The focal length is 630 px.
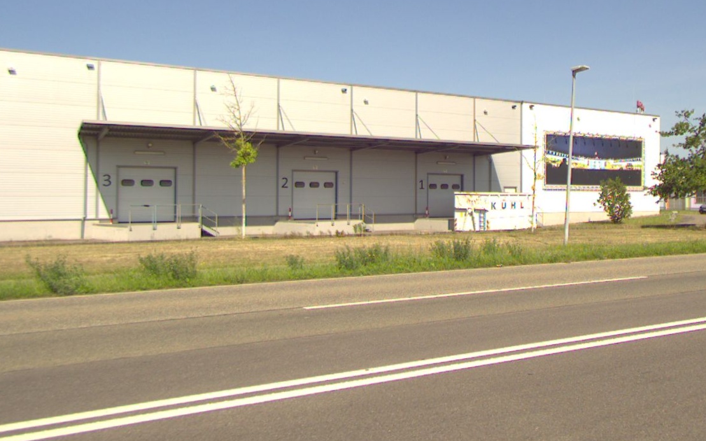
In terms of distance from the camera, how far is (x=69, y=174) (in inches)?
1350

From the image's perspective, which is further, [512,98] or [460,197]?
[512,98]

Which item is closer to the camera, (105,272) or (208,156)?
(105,272)

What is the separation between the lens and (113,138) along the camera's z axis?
35109mm

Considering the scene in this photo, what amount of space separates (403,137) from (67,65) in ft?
60.7

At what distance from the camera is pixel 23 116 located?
33.2m

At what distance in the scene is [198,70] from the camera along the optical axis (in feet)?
121

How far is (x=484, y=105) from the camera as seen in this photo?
45763 millimetres

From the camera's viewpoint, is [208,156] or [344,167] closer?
[208,156]

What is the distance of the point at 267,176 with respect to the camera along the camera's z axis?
38.9 metres

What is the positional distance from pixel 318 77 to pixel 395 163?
770 centimetres

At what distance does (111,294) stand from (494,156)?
39.8 m

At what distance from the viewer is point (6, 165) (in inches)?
1301

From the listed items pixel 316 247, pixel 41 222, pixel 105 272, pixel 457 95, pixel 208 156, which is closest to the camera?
pixel 105 272

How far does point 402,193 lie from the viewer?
43.1m

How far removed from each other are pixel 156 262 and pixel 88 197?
84.9 feet

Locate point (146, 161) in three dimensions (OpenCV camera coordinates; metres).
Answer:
(-11.39, -3.18, 35.83)

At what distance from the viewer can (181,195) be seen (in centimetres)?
3678

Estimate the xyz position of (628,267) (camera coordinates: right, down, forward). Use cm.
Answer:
(538, 89, 1190)

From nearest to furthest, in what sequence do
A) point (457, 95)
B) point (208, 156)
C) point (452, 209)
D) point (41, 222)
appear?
point (41, 222) < point (208, 156) < point (452, 209) < point (457, 95)

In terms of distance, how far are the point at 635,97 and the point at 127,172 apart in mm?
42038

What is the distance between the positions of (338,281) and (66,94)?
94.2 feet

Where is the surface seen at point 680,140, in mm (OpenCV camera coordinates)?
(17314, -4013, 31550)
